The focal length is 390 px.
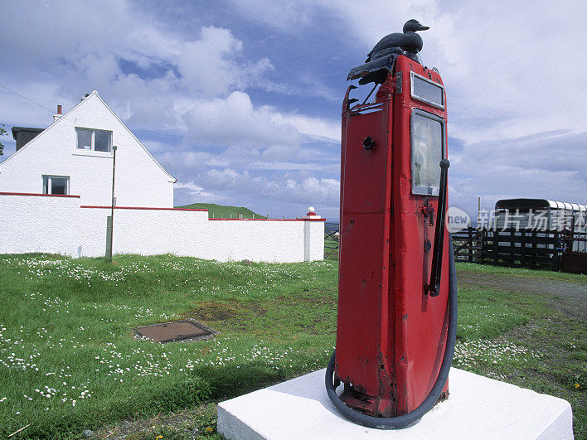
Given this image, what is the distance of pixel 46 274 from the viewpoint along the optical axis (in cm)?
908

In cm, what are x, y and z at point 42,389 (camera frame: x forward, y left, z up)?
(386, 246, -166)

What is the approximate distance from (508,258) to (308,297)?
14.7 meters

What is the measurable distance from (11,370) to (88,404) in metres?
1.22

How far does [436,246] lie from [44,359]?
178 inches

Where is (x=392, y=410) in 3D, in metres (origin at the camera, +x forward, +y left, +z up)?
(2.71, -0.69, -1.32)

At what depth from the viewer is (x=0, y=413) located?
3.31 meters

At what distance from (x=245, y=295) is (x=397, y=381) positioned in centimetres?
757

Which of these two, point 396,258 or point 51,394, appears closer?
point 396,258

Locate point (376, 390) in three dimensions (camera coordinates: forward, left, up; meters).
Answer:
(2.74, -0.59, -1.20)

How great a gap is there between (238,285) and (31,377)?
23.7 ft

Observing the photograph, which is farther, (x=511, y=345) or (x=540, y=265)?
(x=540, y=265)

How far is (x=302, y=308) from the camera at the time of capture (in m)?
8.77

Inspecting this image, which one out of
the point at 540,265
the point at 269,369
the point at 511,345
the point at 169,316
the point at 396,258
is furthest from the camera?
the point at 540,265

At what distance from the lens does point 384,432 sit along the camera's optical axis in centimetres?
263

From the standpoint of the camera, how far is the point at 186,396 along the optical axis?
155 inches

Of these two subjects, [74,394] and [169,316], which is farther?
[169,316]

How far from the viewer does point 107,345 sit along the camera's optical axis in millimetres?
5307

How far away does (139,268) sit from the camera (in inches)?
435

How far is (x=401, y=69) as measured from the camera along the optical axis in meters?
2.77

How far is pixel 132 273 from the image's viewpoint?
10189 mm

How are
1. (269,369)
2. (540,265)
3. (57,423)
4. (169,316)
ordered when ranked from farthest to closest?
(540,265) → (169,316) → (269,369) → (57,423)

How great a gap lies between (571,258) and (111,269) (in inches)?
749
